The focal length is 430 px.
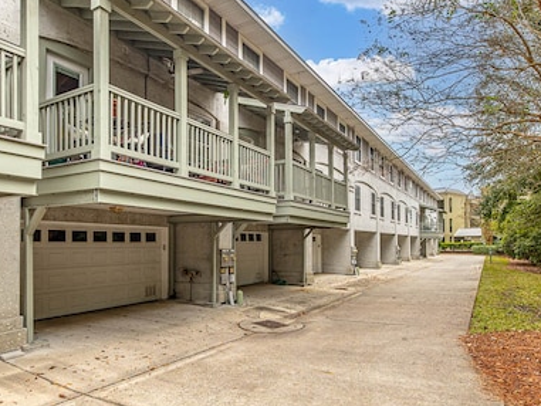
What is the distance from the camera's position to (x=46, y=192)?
6018 millimetres

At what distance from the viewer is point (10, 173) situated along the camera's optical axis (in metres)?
4.52

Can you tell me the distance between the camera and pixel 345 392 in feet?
16.1

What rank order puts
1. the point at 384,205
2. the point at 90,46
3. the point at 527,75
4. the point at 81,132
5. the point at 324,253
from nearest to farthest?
1. the point at 81,132
2. the point at 90,46
3. the point at 527,75
4. the point at 324,253
5. the point at 384,205

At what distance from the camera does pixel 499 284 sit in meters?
16.2

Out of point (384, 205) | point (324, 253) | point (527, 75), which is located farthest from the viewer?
point (384, 205)

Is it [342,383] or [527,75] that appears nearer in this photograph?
[342,383]

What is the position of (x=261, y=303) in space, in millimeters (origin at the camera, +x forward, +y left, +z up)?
(10993, 247, -2559)

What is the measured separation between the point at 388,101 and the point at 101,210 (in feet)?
20.9

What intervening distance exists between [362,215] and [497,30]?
14.3m

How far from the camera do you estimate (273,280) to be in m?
15.8

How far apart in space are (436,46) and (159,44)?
5.43 metres

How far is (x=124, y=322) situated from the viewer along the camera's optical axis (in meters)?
8.12

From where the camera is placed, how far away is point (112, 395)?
15.1 ft

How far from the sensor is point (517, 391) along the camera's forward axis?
5013 mm

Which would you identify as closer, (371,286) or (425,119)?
(425,119)

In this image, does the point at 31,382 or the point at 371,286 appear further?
the point at 371,286

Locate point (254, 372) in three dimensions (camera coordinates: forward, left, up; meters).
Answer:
(5.56, 0.22, -2.20)

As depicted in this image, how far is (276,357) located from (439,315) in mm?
5236

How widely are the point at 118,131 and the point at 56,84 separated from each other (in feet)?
8.20

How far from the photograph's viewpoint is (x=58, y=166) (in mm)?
5829

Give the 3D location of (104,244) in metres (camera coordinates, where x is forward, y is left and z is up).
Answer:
(9.20, 3.64, -0.92)

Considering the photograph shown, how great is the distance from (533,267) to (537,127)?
18764mm
